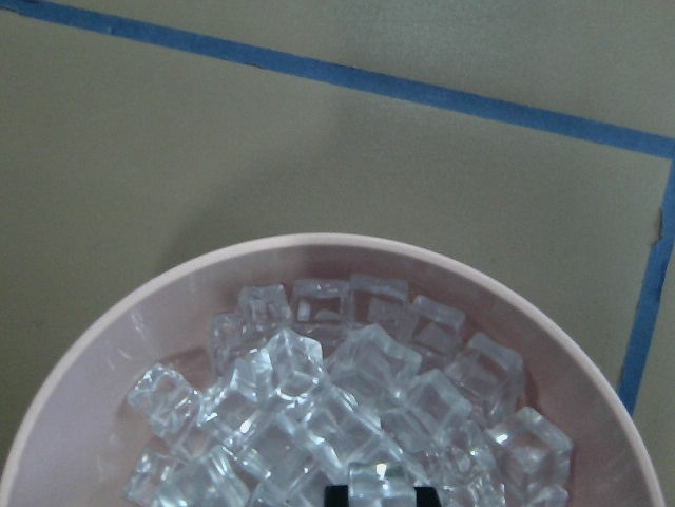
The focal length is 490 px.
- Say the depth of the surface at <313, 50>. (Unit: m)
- 0.242 metres
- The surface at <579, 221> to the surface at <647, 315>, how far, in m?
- 0.055 metres
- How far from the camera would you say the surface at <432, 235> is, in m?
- 0.238 metres
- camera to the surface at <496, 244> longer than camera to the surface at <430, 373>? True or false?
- true
